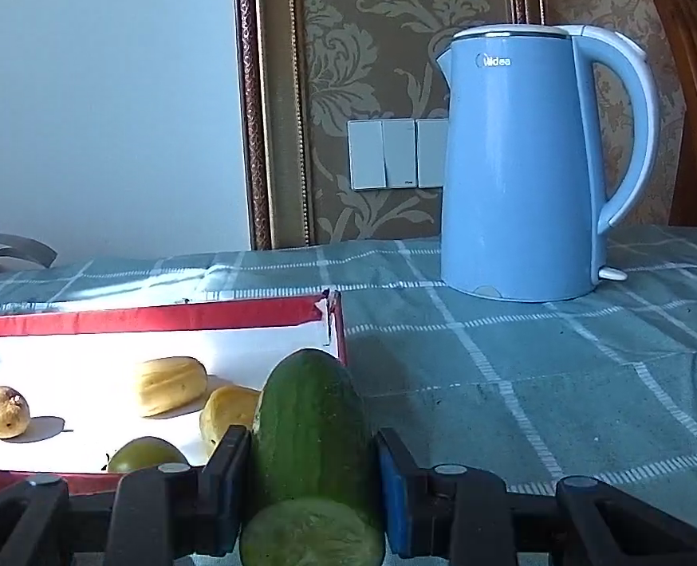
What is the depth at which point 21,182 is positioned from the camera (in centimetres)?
76.7

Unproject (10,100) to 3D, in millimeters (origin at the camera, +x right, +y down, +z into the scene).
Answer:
(-485, -269, 739)

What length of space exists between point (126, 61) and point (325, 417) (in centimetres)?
75.2

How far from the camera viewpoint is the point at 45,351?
378mm

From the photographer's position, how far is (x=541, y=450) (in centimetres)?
27.3

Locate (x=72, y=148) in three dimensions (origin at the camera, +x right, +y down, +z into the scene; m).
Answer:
(-0.385, -0.191, 0.760)

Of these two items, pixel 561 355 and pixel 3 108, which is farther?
pixel 3 108

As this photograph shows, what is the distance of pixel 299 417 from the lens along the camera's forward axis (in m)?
0.129

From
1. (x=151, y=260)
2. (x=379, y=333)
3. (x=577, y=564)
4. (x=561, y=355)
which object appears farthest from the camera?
(x=151, y=260)

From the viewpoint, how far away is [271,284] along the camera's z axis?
0.563 metres

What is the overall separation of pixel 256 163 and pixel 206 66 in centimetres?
15.3

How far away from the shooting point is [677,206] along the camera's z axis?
839 millimetres

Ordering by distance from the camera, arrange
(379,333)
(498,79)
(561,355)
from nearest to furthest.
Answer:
1. (561,355)
2. (379,333)
3. (498,79)

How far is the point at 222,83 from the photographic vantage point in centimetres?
74.7

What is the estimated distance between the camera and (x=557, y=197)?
475 mm

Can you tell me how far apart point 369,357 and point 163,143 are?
51.3cm

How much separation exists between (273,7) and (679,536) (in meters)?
0.746

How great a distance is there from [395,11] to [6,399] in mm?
658

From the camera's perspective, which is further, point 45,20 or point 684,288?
point 45,20

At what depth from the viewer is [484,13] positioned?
738 millimetres

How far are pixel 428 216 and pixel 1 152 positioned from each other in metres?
0.622

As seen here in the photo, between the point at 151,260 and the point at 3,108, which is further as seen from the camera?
the point at 3,108

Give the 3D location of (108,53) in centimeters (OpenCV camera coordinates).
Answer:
(-32.6, -32.0, 73.2)
